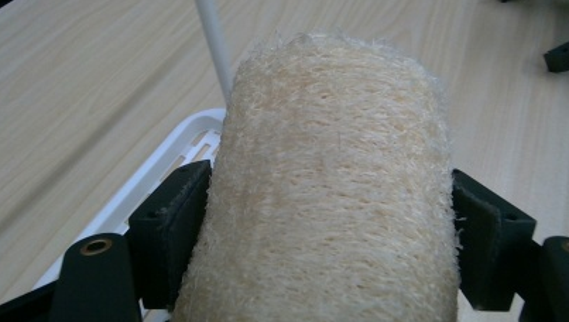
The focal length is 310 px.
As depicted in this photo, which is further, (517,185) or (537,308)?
(517,185)

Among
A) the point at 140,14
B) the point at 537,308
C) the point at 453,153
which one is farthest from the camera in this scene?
the point at 140,14

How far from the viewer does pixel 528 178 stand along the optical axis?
7.54 inches

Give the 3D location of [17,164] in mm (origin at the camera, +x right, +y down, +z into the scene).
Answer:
(-182, 2, 209)

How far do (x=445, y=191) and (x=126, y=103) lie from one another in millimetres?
231

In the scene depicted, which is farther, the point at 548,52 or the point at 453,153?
the point at 548,52

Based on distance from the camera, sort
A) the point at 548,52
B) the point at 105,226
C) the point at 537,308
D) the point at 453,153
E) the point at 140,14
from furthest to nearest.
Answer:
the point at 140,14
the point at 548,52
the point at 453,153
the point at 105,226
the point at 537,308

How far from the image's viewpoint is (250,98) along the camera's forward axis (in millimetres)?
76

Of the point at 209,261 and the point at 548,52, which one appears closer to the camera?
the point at 209,261

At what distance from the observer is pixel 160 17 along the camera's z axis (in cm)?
28.3

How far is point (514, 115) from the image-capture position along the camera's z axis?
8.53 inches

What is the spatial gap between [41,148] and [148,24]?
0.140 meters

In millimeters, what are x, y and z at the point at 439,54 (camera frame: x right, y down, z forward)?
(128, -88, 250)

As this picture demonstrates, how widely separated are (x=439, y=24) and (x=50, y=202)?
0.331 m

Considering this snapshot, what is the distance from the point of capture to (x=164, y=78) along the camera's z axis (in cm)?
24.5

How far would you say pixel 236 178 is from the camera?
7.0cm

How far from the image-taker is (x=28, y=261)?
0.579ft

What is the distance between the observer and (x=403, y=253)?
2.31 inches

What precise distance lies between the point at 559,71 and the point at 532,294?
0.801 feet

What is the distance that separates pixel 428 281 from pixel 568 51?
25.4 centimetres

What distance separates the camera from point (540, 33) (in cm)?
25.9

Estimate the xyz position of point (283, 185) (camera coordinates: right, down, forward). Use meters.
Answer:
(0.000, 0.005, 0.063)

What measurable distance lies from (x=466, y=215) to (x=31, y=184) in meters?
0.246
